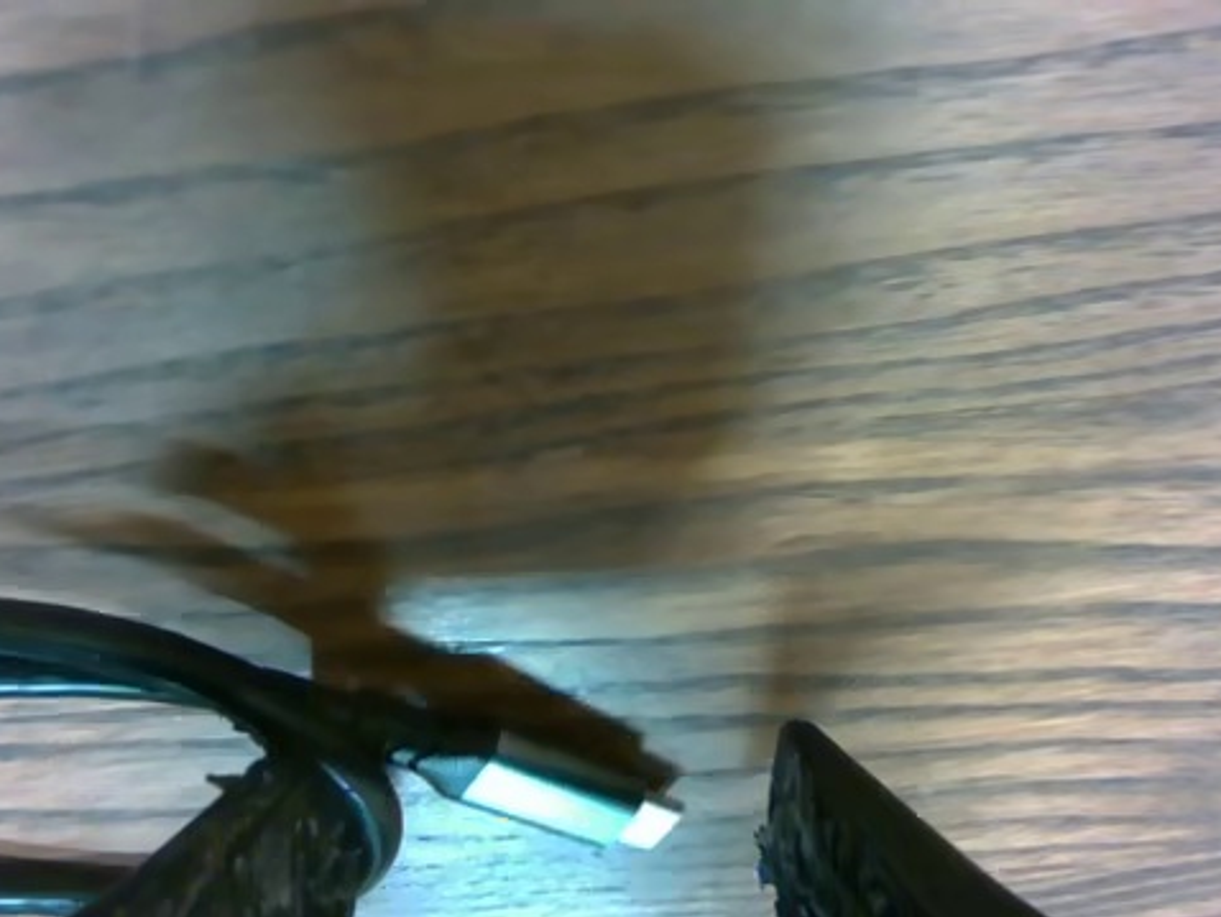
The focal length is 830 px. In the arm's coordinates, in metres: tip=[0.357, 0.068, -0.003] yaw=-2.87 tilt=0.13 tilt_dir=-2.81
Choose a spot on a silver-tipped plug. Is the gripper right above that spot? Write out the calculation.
Silver-tipped plug: at (558, 790)
Where the gripper would land: (580, 750)
Gap right in the picture ≈ -0.003 m
Gap up in the picture ≈ -0.003 m
Picture right, in the arm's axes = (cos(yaw), sin(yaw)) = (cos(-2.87), sin(-2.87)) = (-0.963, -0.268)
Picture up, in the arm's axes = (-sin(yaw), cos(yaw)) = (0.268, -0.963)
Move = gap right × picture right + gap up × picture up = -0.003 × (-0.963, -0.268) + (-0.003) × (0.268, -0.963) = (0.002, 0.004) m
New position = tip + move = (0.357, 0.068) + (0.002, 0.004) = (0.359, 0.072) m
Length of the move = √(0.002² + 0.004²) = 0.004 m
Lined up (within 0.02 m)? 0.004 < 0.02, so yes
